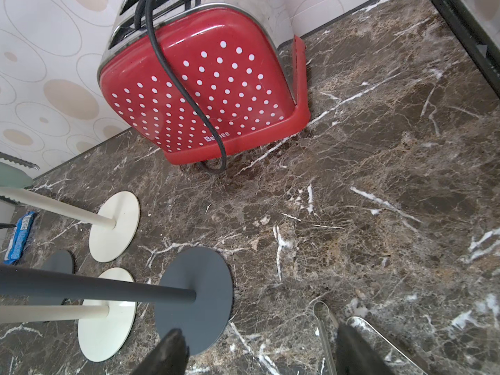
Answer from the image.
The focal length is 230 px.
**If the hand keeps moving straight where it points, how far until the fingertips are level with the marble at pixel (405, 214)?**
approx. 174 mm

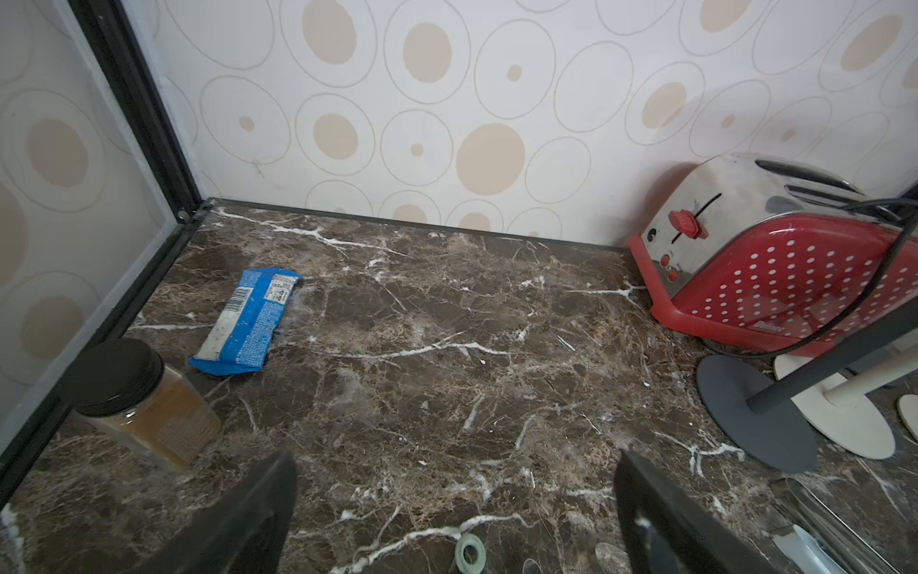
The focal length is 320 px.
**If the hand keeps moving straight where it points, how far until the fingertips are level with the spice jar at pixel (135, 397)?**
approx. 80 mm

